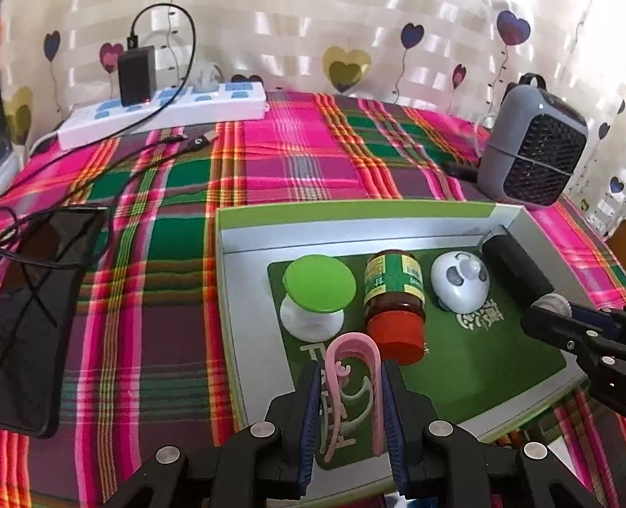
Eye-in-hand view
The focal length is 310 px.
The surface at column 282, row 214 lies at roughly 0.175 m from the camera.
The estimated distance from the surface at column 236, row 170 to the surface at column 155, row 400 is 0.187 m.
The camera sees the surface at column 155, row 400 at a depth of 0.122 m.
